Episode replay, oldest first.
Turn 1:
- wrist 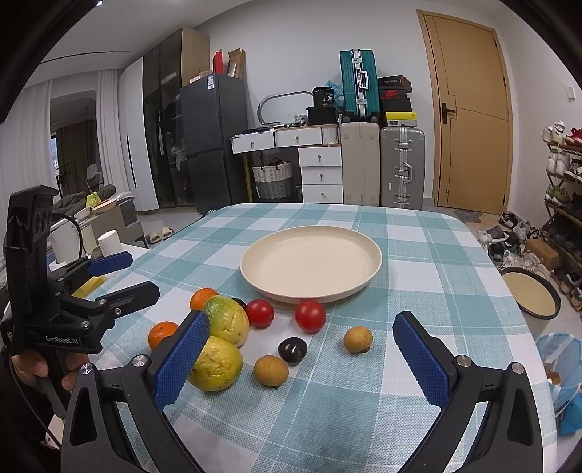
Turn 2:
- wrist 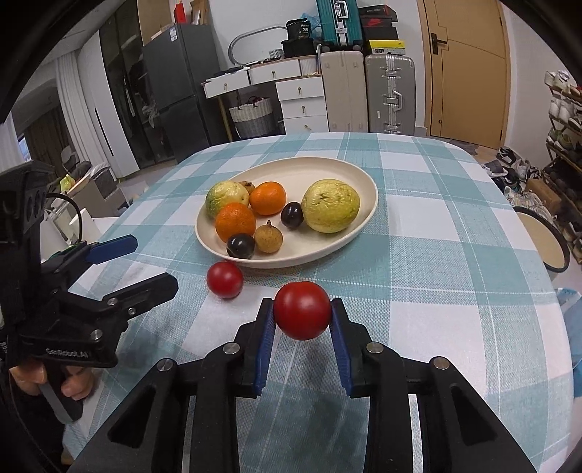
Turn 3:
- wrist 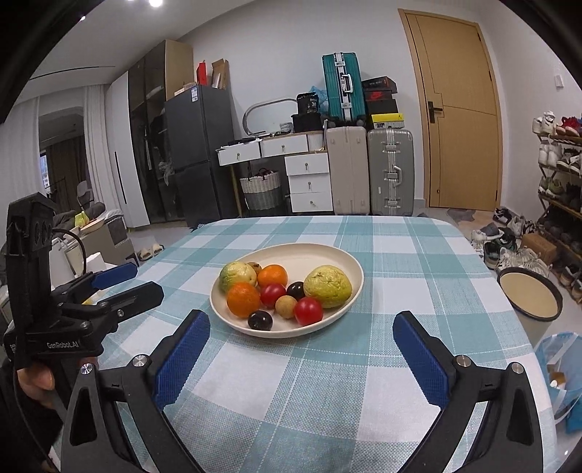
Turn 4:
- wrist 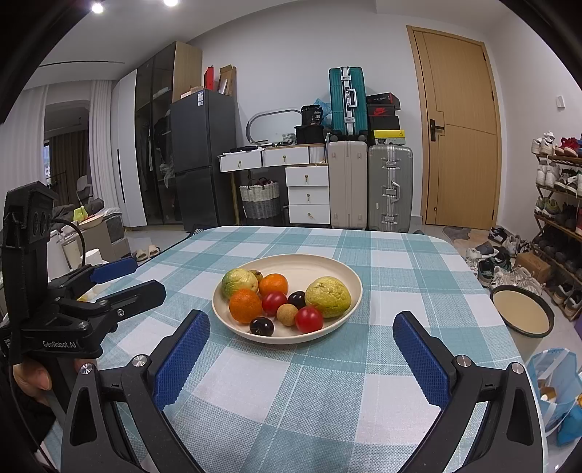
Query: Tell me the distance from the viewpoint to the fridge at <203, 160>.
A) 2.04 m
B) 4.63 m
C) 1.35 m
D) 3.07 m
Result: A)
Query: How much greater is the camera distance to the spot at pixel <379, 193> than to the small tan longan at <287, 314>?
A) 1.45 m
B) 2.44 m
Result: A)
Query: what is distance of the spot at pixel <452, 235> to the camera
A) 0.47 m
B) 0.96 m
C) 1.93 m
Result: C)
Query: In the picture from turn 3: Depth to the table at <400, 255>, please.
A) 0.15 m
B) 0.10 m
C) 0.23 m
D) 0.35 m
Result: D)
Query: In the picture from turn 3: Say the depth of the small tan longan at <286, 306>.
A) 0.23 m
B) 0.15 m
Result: A)
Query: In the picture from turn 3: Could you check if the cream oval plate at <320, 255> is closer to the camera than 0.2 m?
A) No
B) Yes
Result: A)
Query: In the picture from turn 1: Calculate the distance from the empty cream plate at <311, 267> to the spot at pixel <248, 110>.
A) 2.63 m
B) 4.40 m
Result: A)
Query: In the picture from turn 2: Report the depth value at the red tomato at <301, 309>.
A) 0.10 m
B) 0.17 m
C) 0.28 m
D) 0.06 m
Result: A)
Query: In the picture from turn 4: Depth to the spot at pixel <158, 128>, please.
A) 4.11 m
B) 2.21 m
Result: B)
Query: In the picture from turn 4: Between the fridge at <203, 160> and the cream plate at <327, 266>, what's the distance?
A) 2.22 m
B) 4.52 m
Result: A)
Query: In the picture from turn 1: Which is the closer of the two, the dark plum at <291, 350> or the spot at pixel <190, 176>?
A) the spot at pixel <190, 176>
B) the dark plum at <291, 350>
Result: B)
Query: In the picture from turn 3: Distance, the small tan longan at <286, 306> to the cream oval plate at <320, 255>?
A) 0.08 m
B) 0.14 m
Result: B)
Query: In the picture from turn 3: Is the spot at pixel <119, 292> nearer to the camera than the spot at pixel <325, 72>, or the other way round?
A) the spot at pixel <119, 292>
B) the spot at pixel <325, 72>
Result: A)
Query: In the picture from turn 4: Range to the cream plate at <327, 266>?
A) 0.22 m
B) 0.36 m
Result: B)
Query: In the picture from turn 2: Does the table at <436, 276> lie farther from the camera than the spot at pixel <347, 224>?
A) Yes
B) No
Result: B)
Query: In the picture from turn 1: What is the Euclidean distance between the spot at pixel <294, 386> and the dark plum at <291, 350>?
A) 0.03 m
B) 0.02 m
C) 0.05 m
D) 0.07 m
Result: A)
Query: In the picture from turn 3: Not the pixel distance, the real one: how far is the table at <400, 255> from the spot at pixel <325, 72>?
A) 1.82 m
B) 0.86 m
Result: A)
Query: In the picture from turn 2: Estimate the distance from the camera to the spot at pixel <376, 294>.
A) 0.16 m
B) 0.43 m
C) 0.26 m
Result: A)
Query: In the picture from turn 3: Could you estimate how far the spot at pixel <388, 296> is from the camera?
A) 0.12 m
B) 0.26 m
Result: B)
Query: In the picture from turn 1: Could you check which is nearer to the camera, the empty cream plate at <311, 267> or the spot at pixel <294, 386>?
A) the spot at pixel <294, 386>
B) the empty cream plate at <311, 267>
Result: A)
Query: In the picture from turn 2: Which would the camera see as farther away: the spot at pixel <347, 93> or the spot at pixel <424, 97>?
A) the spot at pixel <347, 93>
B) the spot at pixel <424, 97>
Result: B)
